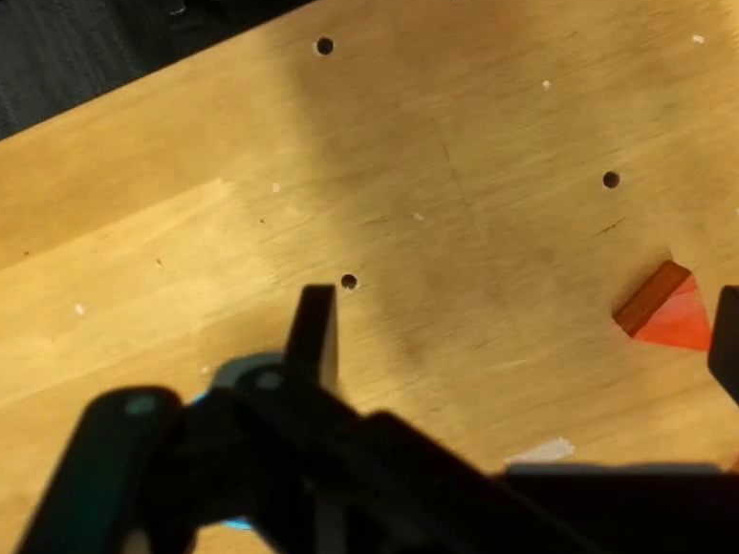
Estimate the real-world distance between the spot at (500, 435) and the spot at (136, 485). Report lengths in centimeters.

35.6 cm

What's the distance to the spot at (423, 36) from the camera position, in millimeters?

379 mm

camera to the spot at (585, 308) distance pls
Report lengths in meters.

0.403 m

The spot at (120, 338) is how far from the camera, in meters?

0.431 m

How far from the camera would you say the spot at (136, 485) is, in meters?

0.092 m

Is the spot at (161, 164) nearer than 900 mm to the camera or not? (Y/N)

Y

